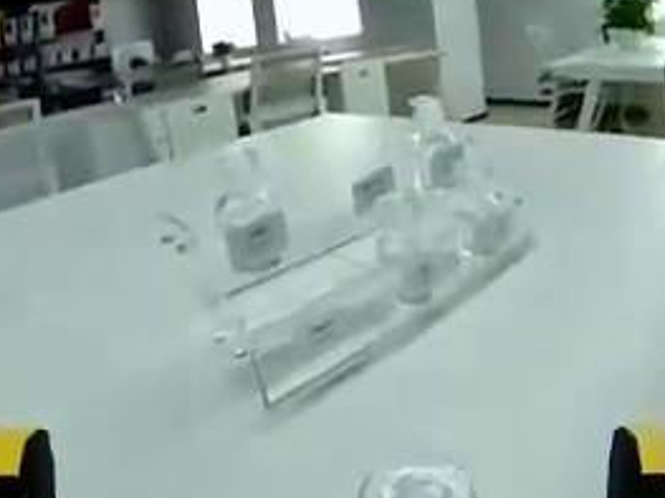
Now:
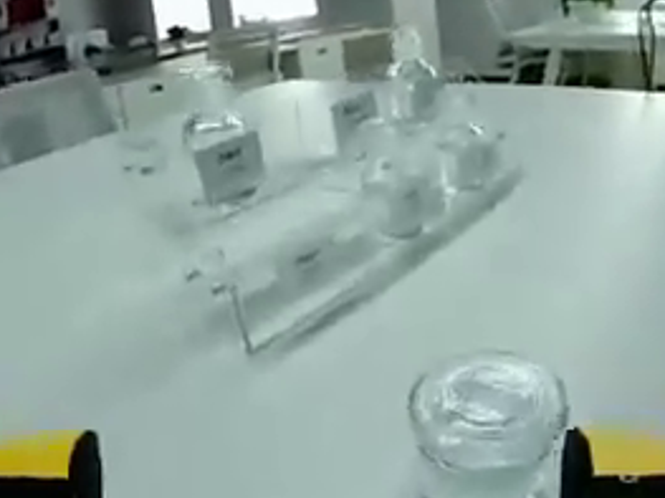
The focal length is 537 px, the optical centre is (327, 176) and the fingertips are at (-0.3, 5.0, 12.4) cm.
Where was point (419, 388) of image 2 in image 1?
[367, 487]
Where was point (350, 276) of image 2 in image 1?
[364, 337]
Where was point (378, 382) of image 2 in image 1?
[377, 443]
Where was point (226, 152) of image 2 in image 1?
[254, 230]
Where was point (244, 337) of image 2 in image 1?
[261, 391]
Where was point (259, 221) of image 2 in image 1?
[279, 291]
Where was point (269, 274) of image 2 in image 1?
[286, 338]
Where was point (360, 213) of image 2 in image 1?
[376, 281]
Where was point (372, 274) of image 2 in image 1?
[387, 335]
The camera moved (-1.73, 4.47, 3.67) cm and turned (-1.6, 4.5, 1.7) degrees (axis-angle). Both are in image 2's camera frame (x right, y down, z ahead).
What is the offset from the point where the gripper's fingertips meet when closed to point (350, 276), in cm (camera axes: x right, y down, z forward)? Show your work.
In image 1: (364, 337)
Lens distortion: too large to triangulate
Depth ~ 34.8 cm
Right of the camera = (x - centre x) * depth / focal length = (350 - 327) * 34.8 / 537 = 1.5 cm
Down from the camera = (y - centre y) * depth / focal length = (276 - 176) * 34.8 / 537 = 6.5 cm
Offset = (right, down, depth) - fingertips = (1.5, 6.5, 34.8) - (-0.3, 5.0, 12.4) = (1.8, 1.5, 22.4) cm
Would the fingertips close on that exact spot? no
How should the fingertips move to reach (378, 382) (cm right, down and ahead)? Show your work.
In image 1: (377, 443)
Lens distortion: too large to triangulate
Depth ~ 26.2 cm
Right of the camera ~ 2.6 cm
Down from the camera ~ 10.7 cm
Offset = (right, down, depth) - fingertips = (2.6, 10.7, 26.2) - (-0.3, 5.0, 12.4) = (2.9, 5.7, 13.8) cm
Would the fingertips close on that exact spot? no
